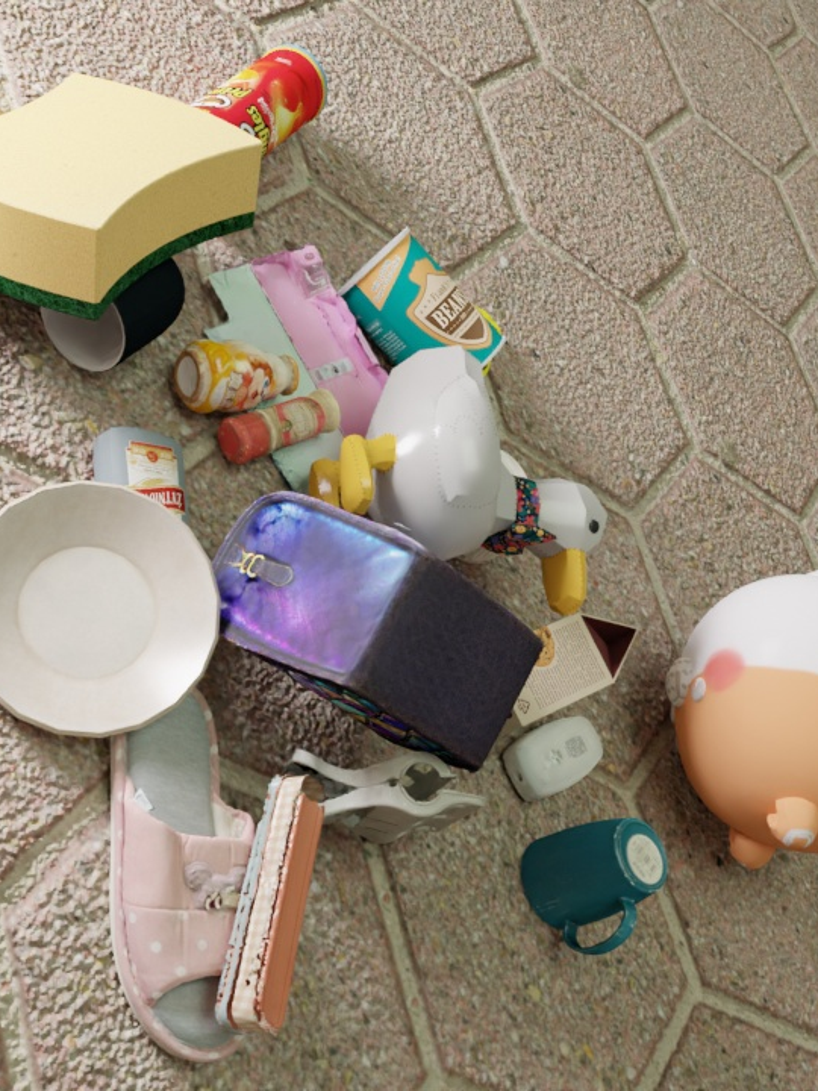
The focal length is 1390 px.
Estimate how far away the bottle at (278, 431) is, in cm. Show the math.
Edges: (218, 445), (339, 405)
Real size ≈ 11.0 cm
Size in the image = √((339 - 218)² + (445 - 405)²) = 127 px
Distance = focal length · real size / size in the image = 1390 · 11.0 / 127 = 120.4 cm
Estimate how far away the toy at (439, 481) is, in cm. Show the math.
Edges: (316, 460), (586, 596)
Real size ≈ 26.5 cm
Size in the image = √((586 - 316)² + (596 - 460)²) = 302 px
Distance = focal length · real size / size in the image = 1390 · 26.5 / 302 = 122.0 cm
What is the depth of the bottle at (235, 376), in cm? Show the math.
Edges: (171, 376), (300, 376)
Real size ≈ 11.1 cm
Size in the image = 300 - 171 = 129 px
Distance = focal length · real size / size in the image = 1390 · 11.1 / 129 = 119.6 cm
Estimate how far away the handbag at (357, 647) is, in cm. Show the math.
Edges: (226, 534), (512, 712)
Real size ≈ 25.8 cm
Size in the image = √((512 - 226)² + (712 - 534)²) = 337 px
Distance = focal length · real size / size in the image = 1390 · 25.8 / 337 = 106.4 cm
